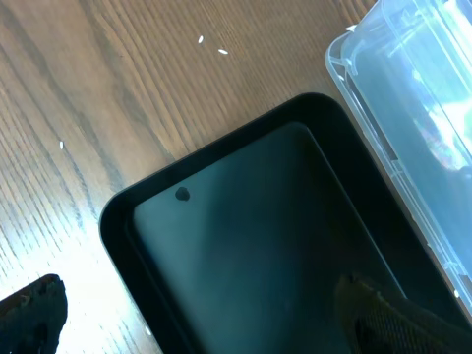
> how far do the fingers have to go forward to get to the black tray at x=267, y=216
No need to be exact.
Roughly 0.14 meters.
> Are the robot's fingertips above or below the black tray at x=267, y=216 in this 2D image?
In the 2D image, the robot's fingertips are below the black tray at x=267, y=216.
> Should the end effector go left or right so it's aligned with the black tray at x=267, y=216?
Right, no doubt.
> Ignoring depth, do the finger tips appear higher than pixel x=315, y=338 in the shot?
Yes.
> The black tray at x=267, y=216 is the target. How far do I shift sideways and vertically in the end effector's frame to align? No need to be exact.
Go 0.06 meters to the right and 0.07 meters down.
